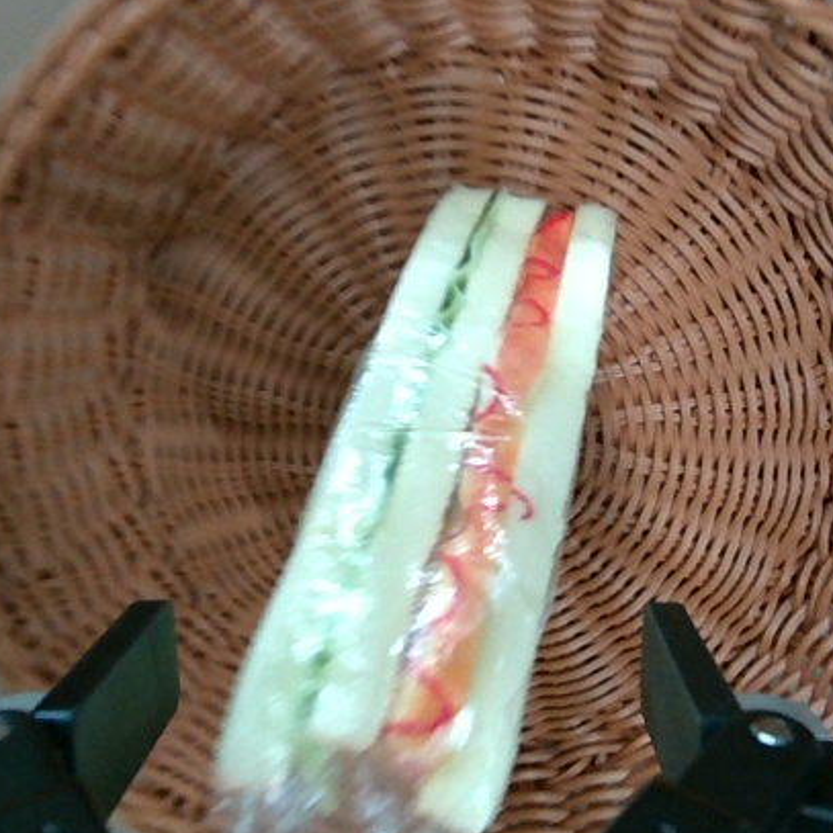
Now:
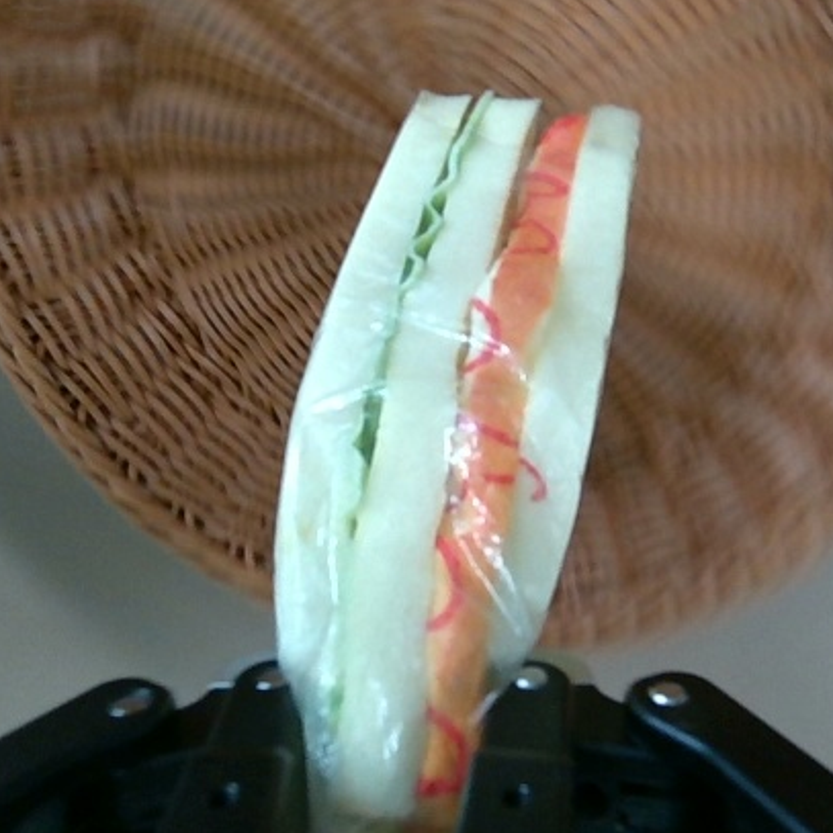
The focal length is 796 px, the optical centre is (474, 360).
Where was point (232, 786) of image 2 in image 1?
on the gripper
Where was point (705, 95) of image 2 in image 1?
[722, 447]
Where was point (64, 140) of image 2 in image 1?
[90, 270]
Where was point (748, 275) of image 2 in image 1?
[707, 618]
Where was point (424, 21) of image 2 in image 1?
hidden
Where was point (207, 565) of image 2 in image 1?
hidden
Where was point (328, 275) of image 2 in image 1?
[306, 482]
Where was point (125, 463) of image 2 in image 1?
[18, 622]
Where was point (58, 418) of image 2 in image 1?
out of view
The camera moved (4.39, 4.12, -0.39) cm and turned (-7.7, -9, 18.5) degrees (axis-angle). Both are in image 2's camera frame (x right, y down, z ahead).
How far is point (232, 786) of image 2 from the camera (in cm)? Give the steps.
In image 1: it moves with the camera, so can't triangulate
Depth by eye ≈ 8.7 cm
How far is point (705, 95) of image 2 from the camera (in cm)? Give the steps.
In image 1: (722, 447)
Lens distortion: small
Without the rotation = (722, 447) rotated by (7.7, 9, -18.5) degrees = (864, 234)
Shift in x = 864 − 705 = 159 px
Pixels from centre = 864 − 474 = 390 px
Depth = (focal length × move right − pixels from centre × move ahead) / shift = (796 × 4.39 − 390 × (-0.39)) / 159 = (3494.44 − (-152.1)) / 159 = 3646.54 / 159 = 22.9 cm
